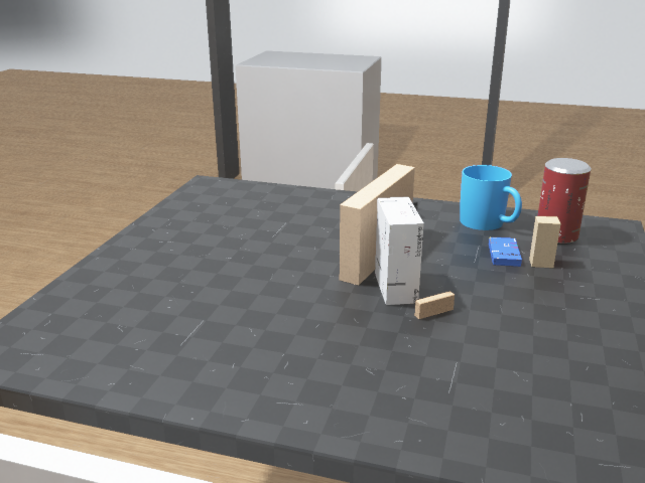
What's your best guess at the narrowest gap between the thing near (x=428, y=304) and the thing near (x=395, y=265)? around 24 mm
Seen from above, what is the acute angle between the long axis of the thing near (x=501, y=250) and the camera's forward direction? around 8 degrees
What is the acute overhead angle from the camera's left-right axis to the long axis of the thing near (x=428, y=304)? around 26 degrees
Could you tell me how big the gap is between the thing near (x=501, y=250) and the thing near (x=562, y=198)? around 48 mm
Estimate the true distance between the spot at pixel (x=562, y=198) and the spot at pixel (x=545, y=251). around 100 mm
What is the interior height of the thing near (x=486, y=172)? around 82 mm
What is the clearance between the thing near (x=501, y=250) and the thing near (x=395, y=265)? around 134 mm
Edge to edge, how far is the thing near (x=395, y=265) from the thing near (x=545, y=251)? around 187 mm
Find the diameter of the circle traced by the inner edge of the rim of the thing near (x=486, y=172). around 75 mm
